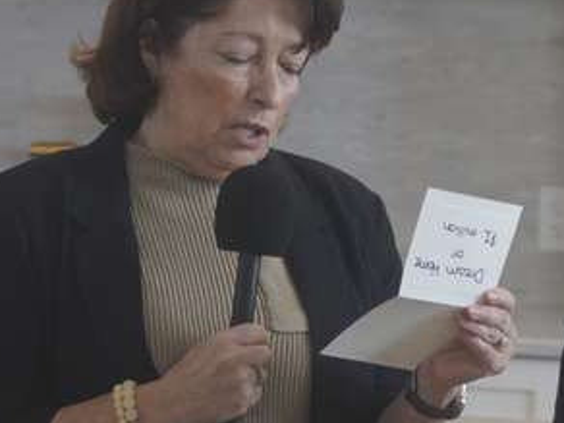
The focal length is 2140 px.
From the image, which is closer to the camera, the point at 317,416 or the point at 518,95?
the point at 317,416

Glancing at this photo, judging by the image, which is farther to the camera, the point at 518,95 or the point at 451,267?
the point at 518,95

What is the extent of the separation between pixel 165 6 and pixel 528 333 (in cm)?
230

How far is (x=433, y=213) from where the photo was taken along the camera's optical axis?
83.7 inches

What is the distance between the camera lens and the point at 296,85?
2268 millimetres

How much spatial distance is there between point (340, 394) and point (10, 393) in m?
0.34

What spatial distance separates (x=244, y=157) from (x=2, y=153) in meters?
2.83

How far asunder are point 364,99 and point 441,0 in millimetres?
282

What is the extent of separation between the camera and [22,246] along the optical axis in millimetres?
2202

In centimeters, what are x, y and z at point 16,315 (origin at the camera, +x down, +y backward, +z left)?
(10, -218, 27)

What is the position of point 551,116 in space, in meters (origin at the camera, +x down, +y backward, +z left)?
(-0.21, -4.69, -0.59)

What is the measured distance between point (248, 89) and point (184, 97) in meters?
0.07

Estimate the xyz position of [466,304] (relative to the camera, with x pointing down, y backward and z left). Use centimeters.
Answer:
(9, -213, -18)

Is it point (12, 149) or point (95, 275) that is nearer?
point (95, 275)

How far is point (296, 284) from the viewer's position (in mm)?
2275

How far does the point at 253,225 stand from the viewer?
2151mm

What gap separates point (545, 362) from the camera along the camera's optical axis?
427 cm

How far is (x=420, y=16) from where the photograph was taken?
4743 millimetres

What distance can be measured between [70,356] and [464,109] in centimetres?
265

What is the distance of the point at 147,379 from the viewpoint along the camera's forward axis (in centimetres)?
218

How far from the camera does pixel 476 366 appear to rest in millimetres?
2162
